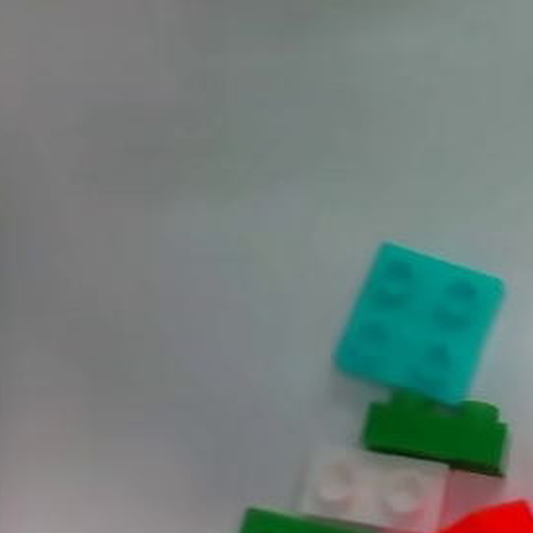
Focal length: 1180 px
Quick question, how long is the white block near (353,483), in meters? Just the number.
0.030

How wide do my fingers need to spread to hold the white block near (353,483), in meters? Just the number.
0.015

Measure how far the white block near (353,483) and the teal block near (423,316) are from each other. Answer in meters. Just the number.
0.040

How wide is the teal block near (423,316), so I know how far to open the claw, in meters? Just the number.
0.030

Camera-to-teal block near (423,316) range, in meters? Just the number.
0.268

